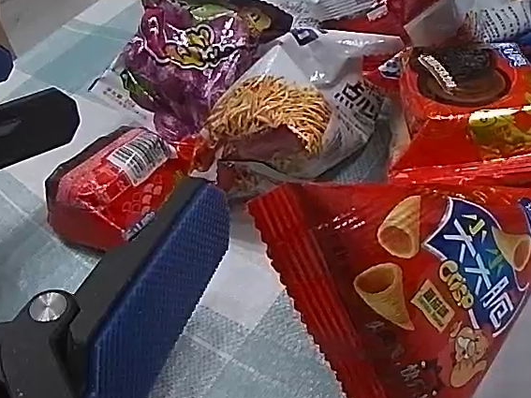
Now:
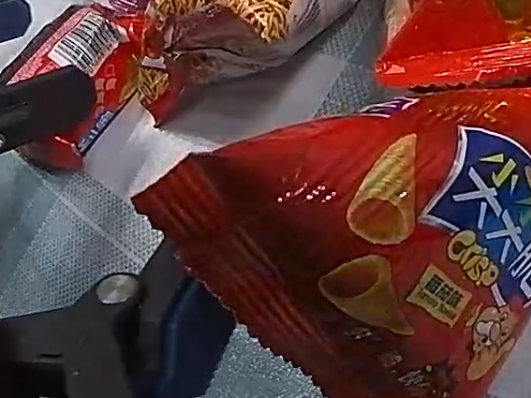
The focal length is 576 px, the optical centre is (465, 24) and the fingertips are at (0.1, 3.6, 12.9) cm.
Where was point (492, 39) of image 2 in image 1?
[470, 158]
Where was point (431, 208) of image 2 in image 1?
[429, 240]
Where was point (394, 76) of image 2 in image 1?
[400, 179]
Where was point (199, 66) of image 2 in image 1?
[240, 181]
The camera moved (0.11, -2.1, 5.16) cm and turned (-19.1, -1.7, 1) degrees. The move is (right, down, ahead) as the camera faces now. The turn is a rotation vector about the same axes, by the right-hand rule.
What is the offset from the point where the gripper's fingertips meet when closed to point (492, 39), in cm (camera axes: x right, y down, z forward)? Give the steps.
Match in image 1: (470, 158)
Lens distortion: small
With the camera's turn undone = (470, 158) rotated by (19.1, 1.7, -1) degrees = (488, -37)
Shift in y = -37 - 39 = -76 px
Pixels from centre = -37 - 24 = -61 px
Depth = (focal length * move down - pixels from centre * move ahead) / shift = (576 * (-2.1) - (-61) * 5.16) / (-76) = (-1209.6 - (-314.76)) / (-76) = -894.84 / (-76) = 11.8 cm
Right of the camera = (x - centre x) * depth / focal length = (492 - 465) * 11.8 / 576 = 0.6 cm
Down from the camera = (y - centre y) * depth / focal length = (39 - 24) * 11.8 / 576 = 0.3 cm
Offset = (right, down, depth) - fingertips = (0.6, 0.3, 11.8) - (0.1, 3.6, 12.9) = (0.5, -3.3, -1.1) cm
Between the fingers? no
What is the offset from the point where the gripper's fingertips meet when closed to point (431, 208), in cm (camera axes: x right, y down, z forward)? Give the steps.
Match in image 1: (429, 240)
Lens distortion: large, but it has little effect on this depth
With the camera's turn undone = (429, 240) rotated by (19.1, 1.7, -1) degrees = (450, 39)
Shift in y = 39 - 208 = -169 px
Pixels from centre = 39 - 24 = 15 px
Depth = (focal length * move down - pixels from centre * move ahead) / shift = (576 * (-2.1) - 15 * 5.16) / (-169) = (-1209.6 - 77.4) / (-169) = -1287 / (-169) = 7.6 cm
Right of the camera = (x - centre x) * depth / focal length = (431 - 465) * 7.6 / 576 = -0.4 cm
Down from the camera = (y - centre y) * depth / focal length = (208 - 24) * 7.6 / 576 = 2.4 cm
Offset = (right, down, depth) - fingertips = (-0.4, 2.4, 7.6) - (0.1, 3.6, 12.9) = (-0.5, -1.2, -5.3) cm
Between the fingers? no
